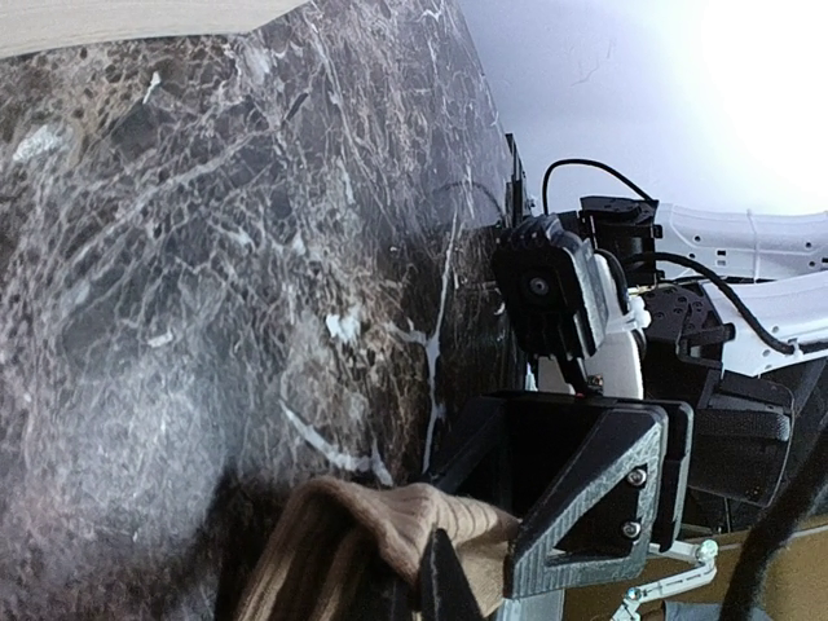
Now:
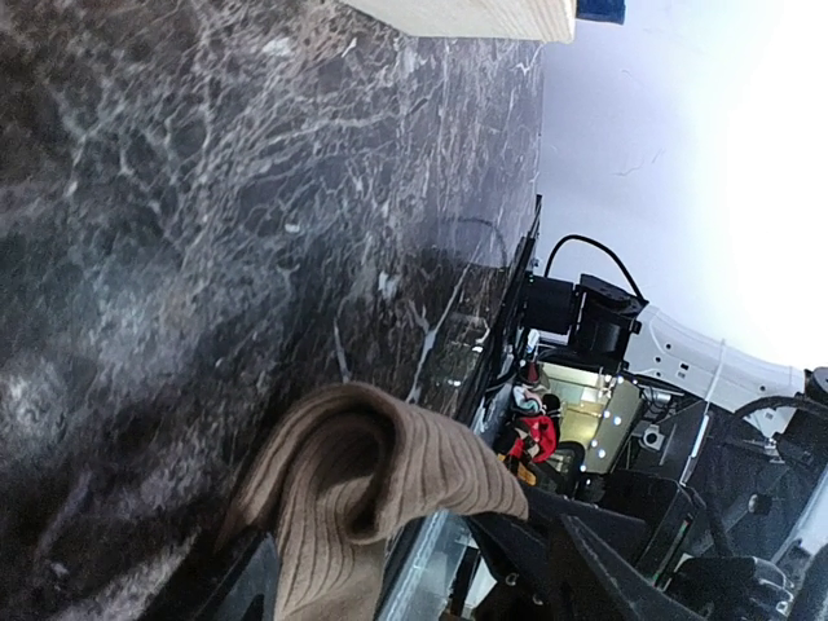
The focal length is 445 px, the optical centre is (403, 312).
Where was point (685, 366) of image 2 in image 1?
[722, 252]
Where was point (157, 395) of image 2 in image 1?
[76, 604]
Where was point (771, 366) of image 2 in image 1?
[808, 218]
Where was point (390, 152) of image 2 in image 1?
[274, 177]
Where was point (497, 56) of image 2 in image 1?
[391, 12]
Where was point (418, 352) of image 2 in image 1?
[423, 369]
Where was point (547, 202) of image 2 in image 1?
[520, 138]
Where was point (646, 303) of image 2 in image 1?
[656, 203]
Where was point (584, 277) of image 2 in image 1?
[584, 200]
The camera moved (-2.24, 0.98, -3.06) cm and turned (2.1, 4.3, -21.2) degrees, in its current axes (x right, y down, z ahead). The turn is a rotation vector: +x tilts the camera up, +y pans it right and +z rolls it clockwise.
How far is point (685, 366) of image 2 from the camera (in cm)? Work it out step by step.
Same point in image 1: (722, 252)
Lens distortion: too large to triangulate
Depth by eye ≈ 38.0 cm
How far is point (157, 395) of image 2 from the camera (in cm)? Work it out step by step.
Same point in image 1: (76, 604)
Lens distortion: too large to triangulate
Depth by eye ≈ 7.0 cm
